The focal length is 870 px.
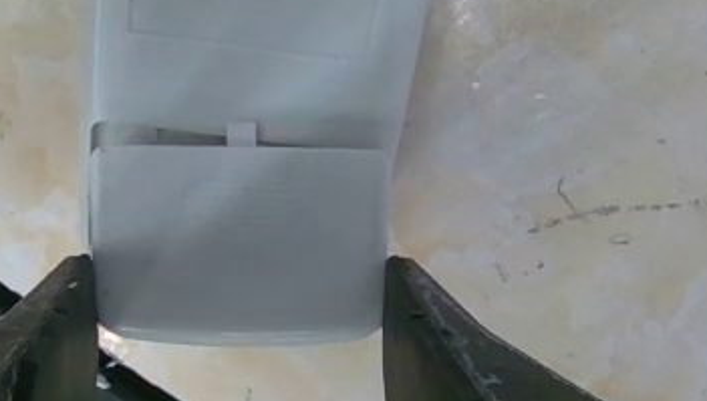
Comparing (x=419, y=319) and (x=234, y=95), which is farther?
(x=234, y=95)

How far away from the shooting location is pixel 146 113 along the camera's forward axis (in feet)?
0.449

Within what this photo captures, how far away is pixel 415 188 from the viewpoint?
0.169 metres

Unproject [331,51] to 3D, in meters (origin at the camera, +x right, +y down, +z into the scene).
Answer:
(-0.004, -0.023, 0.135)

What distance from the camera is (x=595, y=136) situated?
165mm

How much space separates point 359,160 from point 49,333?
2.29 inches

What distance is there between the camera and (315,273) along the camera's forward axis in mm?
145

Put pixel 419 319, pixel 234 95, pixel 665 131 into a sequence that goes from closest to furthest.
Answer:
1. pixel 419 319
2. pixel 234 95
3. pixel 665 131

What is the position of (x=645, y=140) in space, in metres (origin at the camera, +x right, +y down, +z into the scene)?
(0.053, -0.011, 0.166)

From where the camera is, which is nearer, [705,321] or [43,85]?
[43,85]

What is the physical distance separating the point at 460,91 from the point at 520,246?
37 millimetres

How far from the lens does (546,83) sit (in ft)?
0.523

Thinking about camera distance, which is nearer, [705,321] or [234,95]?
[234,95]

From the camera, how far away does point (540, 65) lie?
0.158 meters

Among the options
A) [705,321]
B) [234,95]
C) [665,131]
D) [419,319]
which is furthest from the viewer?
[705,321]

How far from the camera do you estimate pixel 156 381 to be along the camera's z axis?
19.2cm

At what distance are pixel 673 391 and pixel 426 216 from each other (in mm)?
72

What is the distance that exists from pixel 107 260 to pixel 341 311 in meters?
0.040

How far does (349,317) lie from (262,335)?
15 mm

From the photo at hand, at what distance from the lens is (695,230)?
0.177 meters

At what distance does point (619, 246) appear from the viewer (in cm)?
17.8

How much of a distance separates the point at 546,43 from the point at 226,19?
5.9 centimetres

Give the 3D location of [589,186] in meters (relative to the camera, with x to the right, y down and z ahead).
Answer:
(0.044, -0.003, 0.171)
